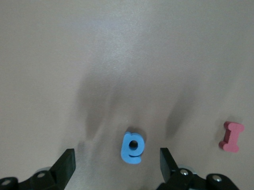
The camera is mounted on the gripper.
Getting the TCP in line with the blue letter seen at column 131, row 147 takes 15 mm to the right and 1 mm up.
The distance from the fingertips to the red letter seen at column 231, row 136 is 122 mm.
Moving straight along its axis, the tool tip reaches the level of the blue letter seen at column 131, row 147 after 6 mm.
